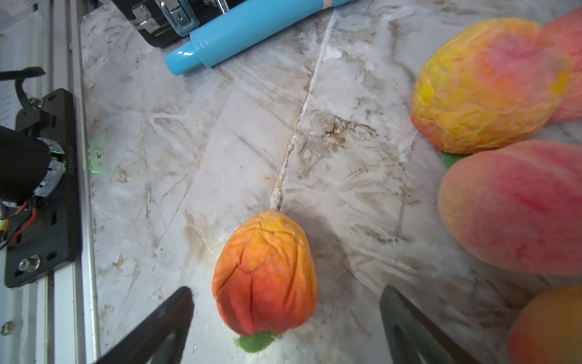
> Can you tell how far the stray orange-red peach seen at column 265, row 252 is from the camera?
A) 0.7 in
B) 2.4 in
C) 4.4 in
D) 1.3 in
C)
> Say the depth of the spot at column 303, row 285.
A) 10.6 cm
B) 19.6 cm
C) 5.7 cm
A)
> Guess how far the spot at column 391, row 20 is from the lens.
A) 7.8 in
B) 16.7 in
A)
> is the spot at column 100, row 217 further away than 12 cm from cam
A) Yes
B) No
A)
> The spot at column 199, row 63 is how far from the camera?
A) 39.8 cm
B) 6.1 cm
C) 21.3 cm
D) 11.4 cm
C)
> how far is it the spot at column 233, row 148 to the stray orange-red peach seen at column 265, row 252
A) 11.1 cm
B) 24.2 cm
A)
